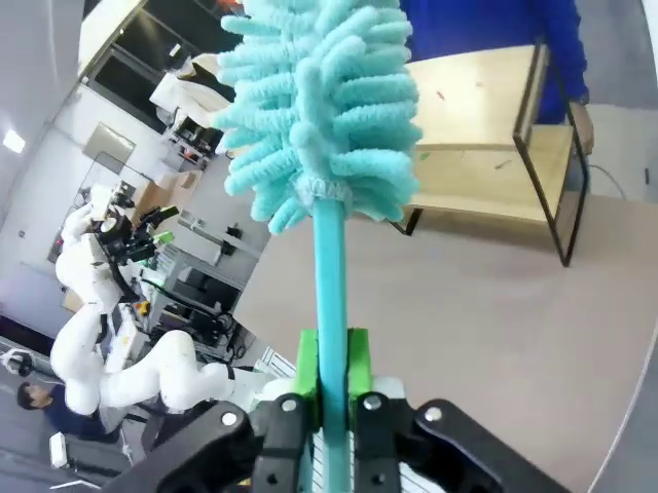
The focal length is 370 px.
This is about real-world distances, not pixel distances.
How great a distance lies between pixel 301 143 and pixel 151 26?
7502 mm

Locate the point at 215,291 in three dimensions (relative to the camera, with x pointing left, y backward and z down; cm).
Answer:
(88.4, -278.8, 29.4)

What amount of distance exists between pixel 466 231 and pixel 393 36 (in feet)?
2.390

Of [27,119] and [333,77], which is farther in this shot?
[27,119]

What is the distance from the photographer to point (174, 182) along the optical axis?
2619mm

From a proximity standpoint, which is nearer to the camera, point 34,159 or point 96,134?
point 34,159

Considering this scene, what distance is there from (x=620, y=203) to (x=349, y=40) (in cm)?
70.1

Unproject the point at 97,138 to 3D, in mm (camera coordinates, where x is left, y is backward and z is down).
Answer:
(4035, -5384, -2003)

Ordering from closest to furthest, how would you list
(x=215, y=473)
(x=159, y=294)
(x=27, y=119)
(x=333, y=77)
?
(x=215, y=473) < (x=333, y=77) < (x=159, y=294) < (x=27, y=119)

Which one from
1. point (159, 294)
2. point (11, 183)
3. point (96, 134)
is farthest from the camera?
point (96, 134)

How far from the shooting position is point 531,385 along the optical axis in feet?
1.813

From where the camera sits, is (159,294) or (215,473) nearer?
(215,473)

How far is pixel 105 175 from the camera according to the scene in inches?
219.61

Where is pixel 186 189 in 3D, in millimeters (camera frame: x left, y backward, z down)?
(946, -2322, -423)

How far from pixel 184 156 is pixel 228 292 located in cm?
361.3

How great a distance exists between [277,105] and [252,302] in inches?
45.98

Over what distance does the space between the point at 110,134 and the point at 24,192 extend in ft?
6.123

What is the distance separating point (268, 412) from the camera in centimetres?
9.9

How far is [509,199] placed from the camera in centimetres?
55.9

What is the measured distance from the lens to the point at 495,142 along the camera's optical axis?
0.404 meters

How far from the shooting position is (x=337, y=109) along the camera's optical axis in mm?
114

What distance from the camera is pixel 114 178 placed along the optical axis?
5.694 metres

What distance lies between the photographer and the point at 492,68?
0.453 meters
